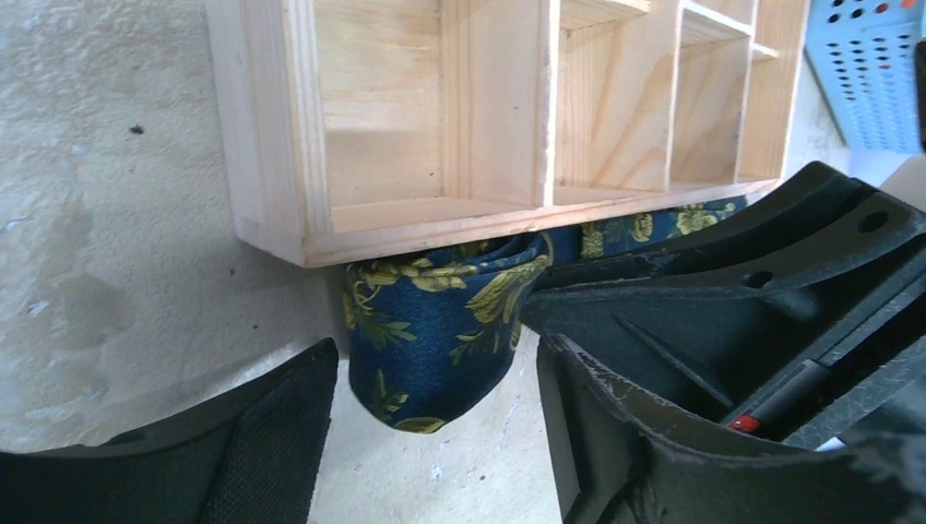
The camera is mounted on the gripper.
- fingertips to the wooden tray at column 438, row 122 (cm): 8
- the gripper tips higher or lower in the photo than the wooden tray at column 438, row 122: lower
